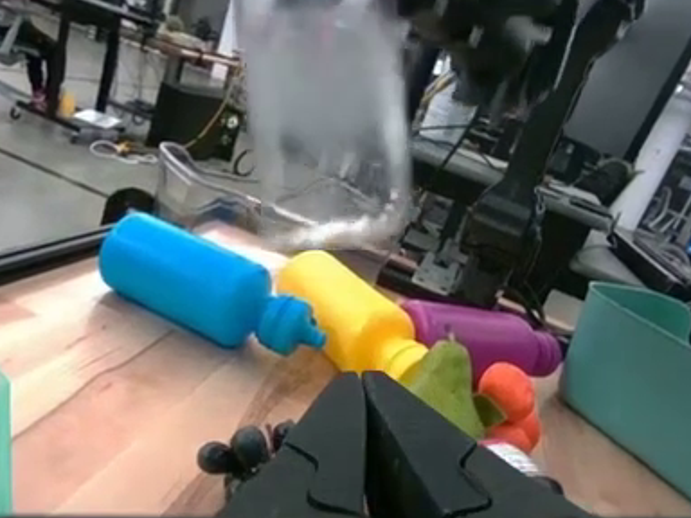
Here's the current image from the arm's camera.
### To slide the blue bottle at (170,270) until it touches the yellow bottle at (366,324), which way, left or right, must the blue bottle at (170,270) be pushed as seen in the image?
right

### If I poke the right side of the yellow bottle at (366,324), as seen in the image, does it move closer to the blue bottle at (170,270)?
yes

